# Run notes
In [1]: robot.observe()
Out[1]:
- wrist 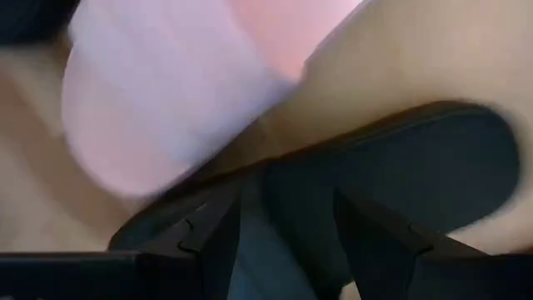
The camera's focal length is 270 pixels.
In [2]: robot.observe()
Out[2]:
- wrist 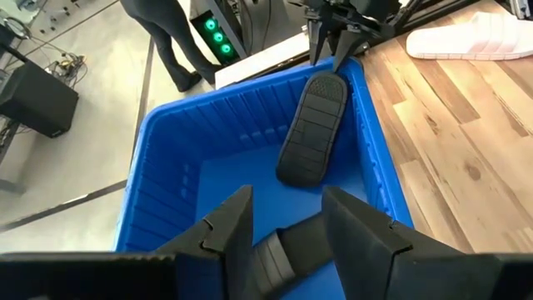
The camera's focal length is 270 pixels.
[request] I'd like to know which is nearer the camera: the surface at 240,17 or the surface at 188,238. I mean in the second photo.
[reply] the surface at 188,238
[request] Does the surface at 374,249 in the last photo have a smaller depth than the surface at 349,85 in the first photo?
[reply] yes
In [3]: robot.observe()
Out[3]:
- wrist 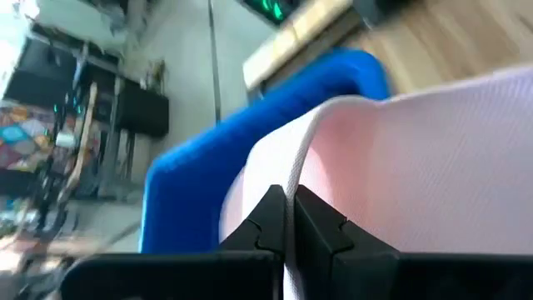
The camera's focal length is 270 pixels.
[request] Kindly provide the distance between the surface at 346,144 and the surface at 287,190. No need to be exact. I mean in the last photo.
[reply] about 0.06 m
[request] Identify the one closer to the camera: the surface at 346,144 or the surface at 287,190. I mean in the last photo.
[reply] the surface at 287,190
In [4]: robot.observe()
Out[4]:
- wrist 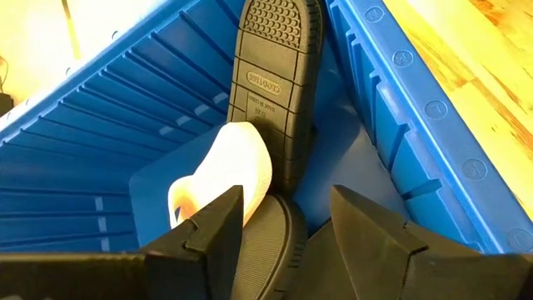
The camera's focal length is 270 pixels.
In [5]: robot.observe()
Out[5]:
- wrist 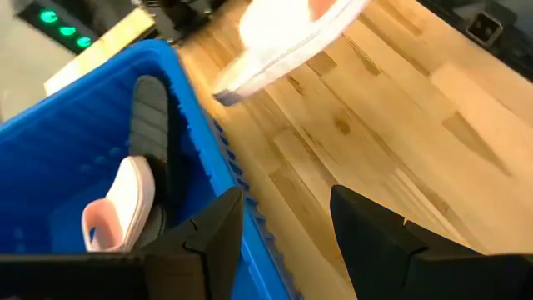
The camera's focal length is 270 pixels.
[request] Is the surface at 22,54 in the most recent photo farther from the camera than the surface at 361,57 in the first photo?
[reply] yes
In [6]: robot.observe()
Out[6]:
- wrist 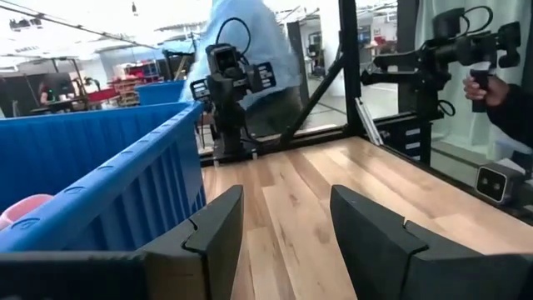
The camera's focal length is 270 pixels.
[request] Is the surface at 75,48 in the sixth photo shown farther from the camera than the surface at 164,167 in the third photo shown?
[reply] yes
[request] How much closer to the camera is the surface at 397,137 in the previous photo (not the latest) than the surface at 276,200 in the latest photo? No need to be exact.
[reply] 0.08 m
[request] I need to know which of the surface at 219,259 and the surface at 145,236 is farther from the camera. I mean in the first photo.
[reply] the surface at 145,236
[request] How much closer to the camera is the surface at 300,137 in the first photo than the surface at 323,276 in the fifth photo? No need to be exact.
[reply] 0.23 m
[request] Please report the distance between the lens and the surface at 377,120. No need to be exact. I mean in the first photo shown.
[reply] about 0.17 m
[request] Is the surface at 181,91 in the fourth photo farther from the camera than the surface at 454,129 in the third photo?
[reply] yes
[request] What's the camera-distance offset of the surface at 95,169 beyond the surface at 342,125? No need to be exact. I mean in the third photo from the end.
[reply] about 0.05 m
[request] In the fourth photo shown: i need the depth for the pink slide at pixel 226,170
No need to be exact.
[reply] about 0.27 m
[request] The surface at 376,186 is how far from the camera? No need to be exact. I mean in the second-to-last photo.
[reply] about 0.42 m
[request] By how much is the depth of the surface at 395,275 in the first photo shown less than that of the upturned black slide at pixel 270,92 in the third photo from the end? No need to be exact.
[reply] 0.17 m
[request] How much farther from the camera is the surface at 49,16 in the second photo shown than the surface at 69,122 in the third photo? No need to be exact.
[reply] 0.92 m
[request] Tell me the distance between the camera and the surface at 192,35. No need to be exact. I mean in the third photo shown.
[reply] about 3.17 m
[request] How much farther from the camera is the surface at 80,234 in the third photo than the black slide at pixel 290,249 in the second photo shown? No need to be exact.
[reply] 2.00 m
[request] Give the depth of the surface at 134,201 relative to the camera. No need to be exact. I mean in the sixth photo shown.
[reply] about 0.21 m
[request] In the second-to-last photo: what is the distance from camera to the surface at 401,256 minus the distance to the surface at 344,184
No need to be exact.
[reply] about -0.37 m
